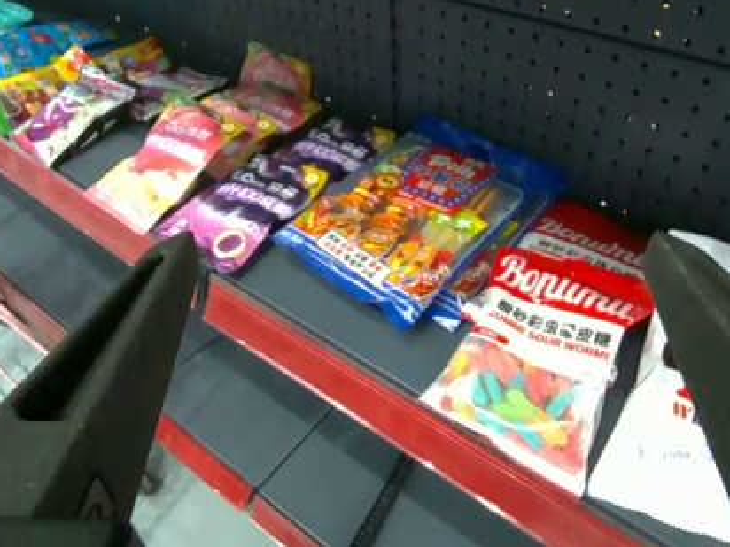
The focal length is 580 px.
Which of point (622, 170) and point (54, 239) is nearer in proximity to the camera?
point (622, 170)

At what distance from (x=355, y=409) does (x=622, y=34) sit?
1.258 ft

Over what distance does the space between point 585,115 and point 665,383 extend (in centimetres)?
26.7

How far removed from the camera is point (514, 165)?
1.925 ft

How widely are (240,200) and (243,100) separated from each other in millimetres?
207

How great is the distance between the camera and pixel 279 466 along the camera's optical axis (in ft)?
2.787

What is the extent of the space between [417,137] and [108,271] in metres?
0.766

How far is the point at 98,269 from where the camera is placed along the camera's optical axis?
1144 millimetres

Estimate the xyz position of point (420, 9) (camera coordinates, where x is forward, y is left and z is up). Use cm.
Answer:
(58.6, -5.8, 26.7)

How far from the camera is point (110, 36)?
0.932 meters

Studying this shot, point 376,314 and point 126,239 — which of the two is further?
point 126,239

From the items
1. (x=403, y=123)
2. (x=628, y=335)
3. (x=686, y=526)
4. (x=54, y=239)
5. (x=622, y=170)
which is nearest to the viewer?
(x=686, y=526)

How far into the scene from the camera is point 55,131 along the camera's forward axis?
0.701 metres

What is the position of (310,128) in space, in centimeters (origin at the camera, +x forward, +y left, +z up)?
(72.9, 6.6, 18.1)

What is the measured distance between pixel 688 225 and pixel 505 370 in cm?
26.0

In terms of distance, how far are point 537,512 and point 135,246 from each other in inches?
17.87

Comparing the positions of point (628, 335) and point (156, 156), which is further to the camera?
point (156, 156)

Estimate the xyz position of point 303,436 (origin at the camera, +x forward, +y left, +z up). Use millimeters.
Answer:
(876, 90, -245)

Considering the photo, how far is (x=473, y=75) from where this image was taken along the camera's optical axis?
595mm

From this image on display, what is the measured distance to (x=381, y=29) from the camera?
63.0cm

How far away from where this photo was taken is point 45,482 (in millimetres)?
70

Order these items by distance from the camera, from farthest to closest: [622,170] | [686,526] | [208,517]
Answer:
[208,517] → [622,170] → [686,526]

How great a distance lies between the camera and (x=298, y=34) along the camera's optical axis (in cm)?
71.6
